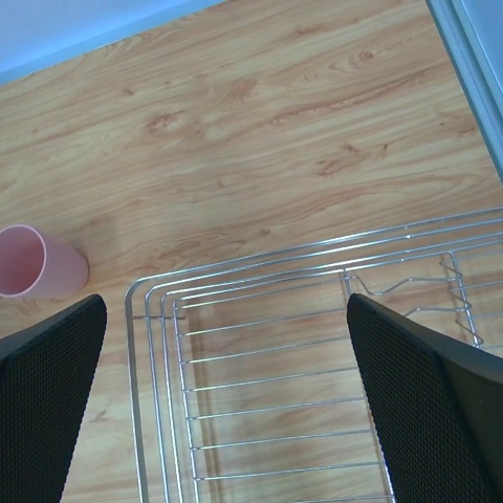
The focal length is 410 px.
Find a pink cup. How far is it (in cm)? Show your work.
Position in the image: (29, 264)
Endpoints: (34, 298), (37, 230)
Apparent size = √((37 - 34)² + (298 - 230)²) = 68 px
Real size ≈ 7.5 cm
Distance = focal length × real size / apparent size = 410 × 7.5 / 68 = 45.2 cm
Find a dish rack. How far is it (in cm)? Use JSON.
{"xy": [250, 411], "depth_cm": 44.3}
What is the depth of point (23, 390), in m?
0.091
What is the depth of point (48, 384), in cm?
10.3
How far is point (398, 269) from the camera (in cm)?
44.1
